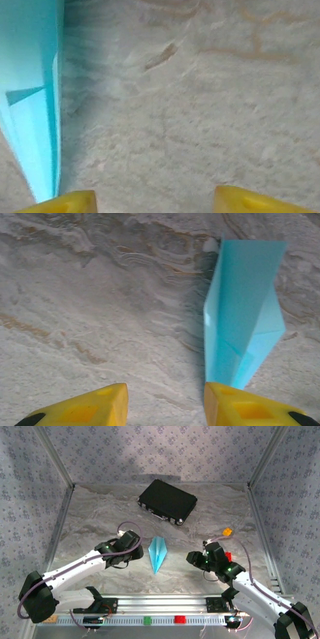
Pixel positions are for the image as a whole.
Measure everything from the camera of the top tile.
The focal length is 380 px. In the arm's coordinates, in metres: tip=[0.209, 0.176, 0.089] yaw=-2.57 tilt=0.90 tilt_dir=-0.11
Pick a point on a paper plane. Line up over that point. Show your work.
Paper plane: at (20, 44)
Where the gripper would land: (290, 162)
Error right in the image ≈ -0.149 m
Error up in the image ≈ 0.059 m
Image right, in the arm's axes = (cos(yaw), sin(yaw)) = (cos(-2.57), sin(-2.57)) = (-0.841, -0.541)
Image up, in the arm's axes = (-sin(yaw), cos(yaw)) = (0.541, -0.841)
Move = error right × image right + error up × image up = -0.149 × (-0.841, -0.541) + 0.059 × (0.541, -0.841) = (0.157, 0.031) m
Goal = tip + move = (0.209, 0.176) + (0.157, 0.031) = (0.366, 0.207) m
Length of the move = √(0.157² + 0.031²) = 0.160 m
Lined up to begin with (within 0.02 m)? 0.160 ≥ 0.02, so no
